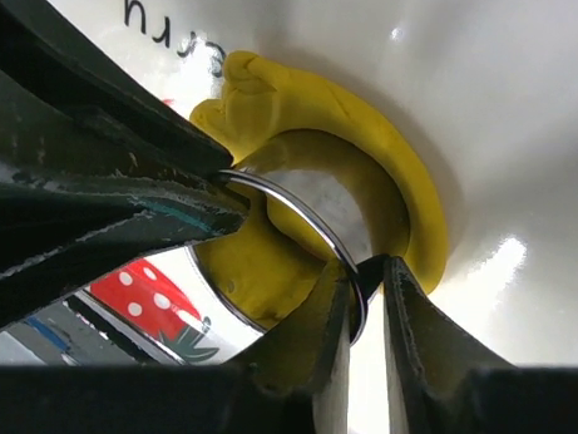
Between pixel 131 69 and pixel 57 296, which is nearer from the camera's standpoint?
pixel 57 296

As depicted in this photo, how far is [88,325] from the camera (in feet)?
1.185

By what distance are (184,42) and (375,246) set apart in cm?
8.5

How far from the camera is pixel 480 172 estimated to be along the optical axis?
0.430 feet

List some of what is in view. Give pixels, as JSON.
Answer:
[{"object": "ring", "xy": [301, 207]}]

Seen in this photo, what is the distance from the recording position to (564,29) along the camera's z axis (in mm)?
101

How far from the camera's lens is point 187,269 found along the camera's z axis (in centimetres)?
24.5

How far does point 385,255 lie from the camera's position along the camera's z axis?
143mm

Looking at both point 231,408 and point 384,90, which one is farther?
point 384,90

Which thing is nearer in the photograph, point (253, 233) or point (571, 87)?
point (571, 87)

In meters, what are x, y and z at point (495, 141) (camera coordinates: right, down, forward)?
(0.050, -0.018, 0.124)

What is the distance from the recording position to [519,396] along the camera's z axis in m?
0.032

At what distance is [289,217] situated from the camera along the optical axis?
16.9 cm

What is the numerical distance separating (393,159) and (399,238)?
23 mm

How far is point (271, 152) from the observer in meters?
0.153

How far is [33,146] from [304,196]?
0.068m

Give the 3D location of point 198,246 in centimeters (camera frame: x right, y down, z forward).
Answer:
(-2.6, 0.9, 16.9)

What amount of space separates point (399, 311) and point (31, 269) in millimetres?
83
